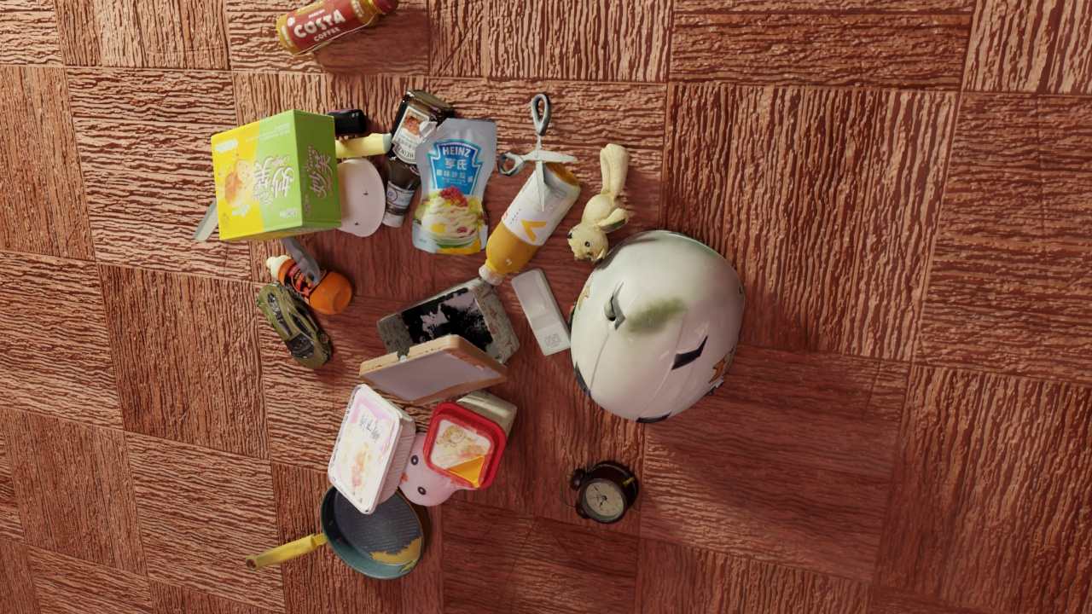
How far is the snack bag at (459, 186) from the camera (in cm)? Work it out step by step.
Opposite edges: (457, 118), (450, 254)
Actual span: about 19.0 cm
Apparent span = sqrt((457 - 450)^2 + (254 - 118)^2) = 136 px
Focal length: about 780 px
Distance = focal length * actual span / apparent span = 780 * 19.0 / 136 = 109.0 cm
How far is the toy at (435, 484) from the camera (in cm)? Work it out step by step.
Opposite edges: (419, 431), (468, 489)
Actual span: about 12.0 cm
Apparent span = sqrt((468 - 419)^2 + (489 - 431)^2) = 76 px
Distance = focal length * actual span / apparent span = 780 * 12.0 / 76 = 123.2 cm
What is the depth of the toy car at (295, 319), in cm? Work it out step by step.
Opposite edges: (268, 283), (323, 365)
Actual span: about 16.0 cm
Apparent span = sqrt((323 - 268)^2 + (365 - 283)^2) = 99 px
Distance = focal length * actual span / apparent span = 780 * 16.0 / 99 = 126.1 cm
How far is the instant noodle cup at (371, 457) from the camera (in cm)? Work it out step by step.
Opposite edges: (388, 399), (353, 505)
Actual span: about 17.7 cm
Apparent span = sqrt((388 - 353)^2 + (505 - 399)^2) = 112 px
Distance = focal length * actual span / apparent span = 780 * 17.7 / 112 = 123.3 cm
